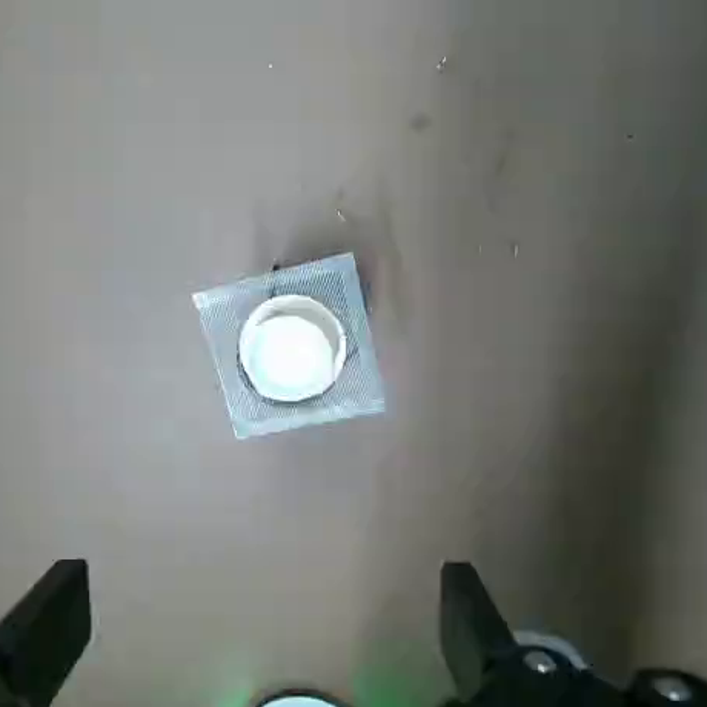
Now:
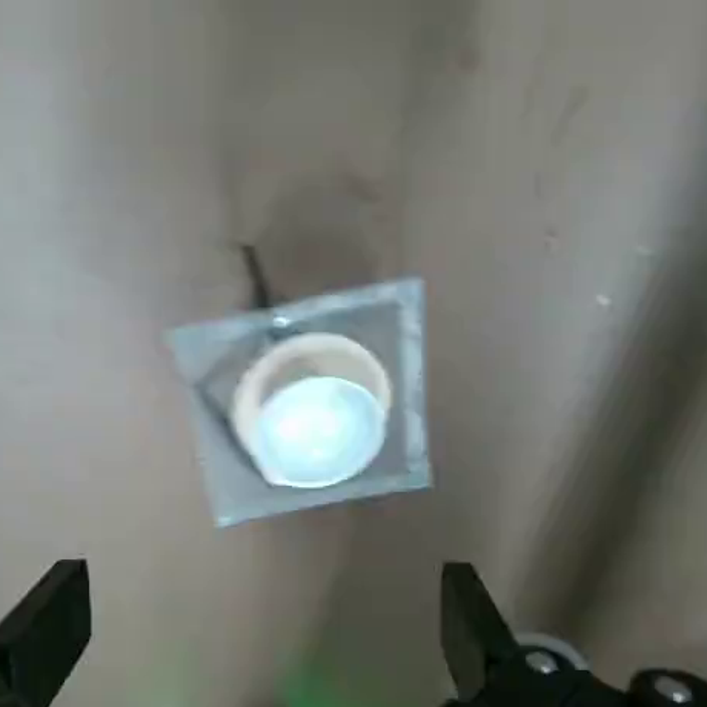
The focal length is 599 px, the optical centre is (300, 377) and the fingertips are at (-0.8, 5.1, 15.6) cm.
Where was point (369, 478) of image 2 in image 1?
[335, 400]
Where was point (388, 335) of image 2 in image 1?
[339, 297]
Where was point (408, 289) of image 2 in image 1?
[347, 260]
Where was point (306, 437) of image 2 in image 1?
[282, 363]
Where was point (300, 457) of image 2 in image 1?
[279, 379]
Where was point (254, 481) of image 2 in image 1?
[255, 401]
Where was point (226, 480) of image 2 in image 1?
[237, 400]
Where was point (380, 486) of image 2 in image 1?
[346, 409]
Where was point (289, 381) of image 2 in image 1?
[268, 324]
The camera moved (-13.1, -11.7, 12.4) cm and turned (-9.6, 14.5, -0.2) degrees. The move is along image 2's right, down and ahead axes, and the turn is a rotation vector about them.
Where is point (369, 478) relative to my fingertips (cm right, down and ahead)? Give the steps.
In image 1: (335, 400)
Lens distortion: small
Without the rotation = (335, 400) rotated by (9.6, -14.5, 0.2) degrees = (181, 298)
Shift in x = 181 − 369 = -188 px
Pixels from centre = 181 − 300 = -119 px
Depth = (focal length × move right − pixels from centre × move ahead) ÷ shift = (599 × (-13.1) − (-119) × 12.4) ÷ (-188) = (-7846.9 − (-1475.6)) ÷ (-188) = -6371.3 ÷ (-188) = 33.9 cm
Right of the camera = (x − centre x) × depth ÷ focal length = (369 − 300) × 33.9 ÷ 599 = 3.9 cm
Down from the camera = (y − centre y) × depth ÷ focal length = (478 − 377) × 33.9 ÷ 599 = 5.7 cm
Offset = (right, down, depth) − fingertips = (3.9, 5.7, 33.9) − (-0.8, 5.1, 15.6) = (4.7, 0.6, 18.3) cm
Between the fingers? no
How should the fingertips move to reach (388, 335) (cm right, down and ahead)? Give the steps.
In image 1: (339, 297)
Lens distortion: small
Without the rotation = (339, 297) rotated by (9.6, -14.5, 0.2) degrees = (185, 189)
Shift in x = 185 − 388 = -203 px
Pixels from centre = 185 − 300 = -115 px
Depth = (focal length × move right − pixels from centre × move ahead) ÷ shift = (599 × (-13.1) − (-115) × 12.4) ÷ (-203) = (-7846.9 − (-1426)) ÷ (-203) = -6420.9 ÷ (-203) = 31.6 cm
Right of the camera = (x − centre x) × depth ÷ focal length = (388 − 300) × 31.6 ÷ 599 = 4.6 cm
Down from the camera = (y − centre y) × depth ÷ focal length = (335 − 377) × 31.6 ÷ 599 = -2.2 cm
Offset = (right, down, depth) − fingertips = (4.6, -2.2, 31.6) − (-0.8, 5.1, 15.6) = (5.4, -7.3, 16.0) cm
Between the fingers? no
